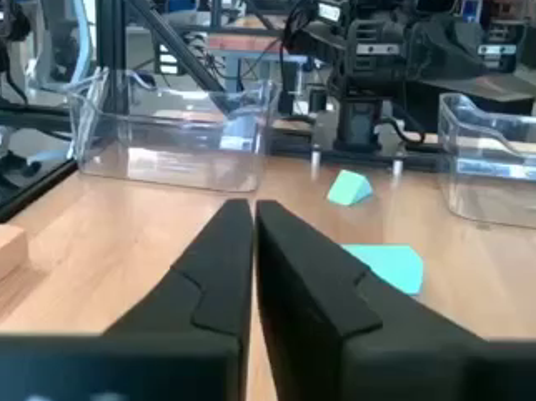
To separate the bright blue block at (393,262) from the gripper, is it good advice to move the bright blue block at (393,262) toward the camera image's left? no
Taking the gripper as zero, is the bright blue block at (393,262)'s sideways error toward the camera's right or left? right
